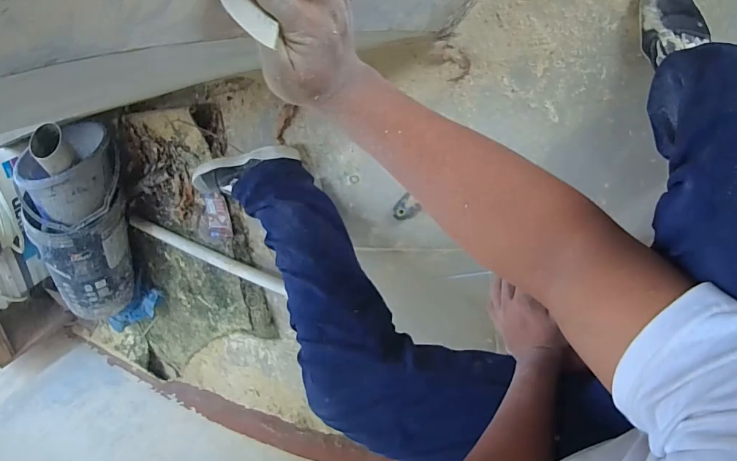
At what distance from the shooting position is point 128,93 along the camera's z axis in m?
0.992

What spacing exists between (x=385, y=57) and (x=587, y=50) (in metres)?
0.317

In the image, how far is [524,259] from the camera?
0.292 meters

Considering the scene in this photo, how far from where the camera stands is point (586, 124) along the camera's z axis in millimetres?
589

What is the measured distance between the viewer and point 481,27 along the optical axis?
0.599 meters

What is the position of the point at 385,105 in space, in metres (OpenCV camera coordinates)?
(0.011, -0.089, 0.315)

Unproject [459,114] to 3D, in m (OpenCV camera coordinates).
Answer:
(0.140, -0.180, 0.674)

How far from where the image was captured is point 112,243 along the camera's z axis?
3.571 feet

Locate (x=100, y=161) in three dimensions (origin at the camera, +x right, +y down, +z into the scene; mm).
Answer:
(-686, -145, 983)

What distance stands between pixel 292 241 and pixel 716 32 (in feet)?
2.410

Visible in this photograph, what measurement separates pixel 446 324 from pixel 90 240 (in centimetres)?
88.3

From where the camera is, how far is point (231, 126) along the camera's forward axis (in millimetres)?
908

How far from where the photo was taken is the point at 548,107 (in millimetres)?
606

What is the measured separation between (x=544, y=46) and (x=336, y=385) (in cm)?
56.5

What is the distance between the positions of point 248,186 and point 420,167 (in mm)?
549

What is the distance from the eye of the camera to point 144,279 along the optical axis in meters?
1.284

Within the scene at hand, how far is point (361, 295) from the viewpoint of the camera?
0.675 meters

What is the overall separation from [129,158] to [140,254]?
340 millimetres
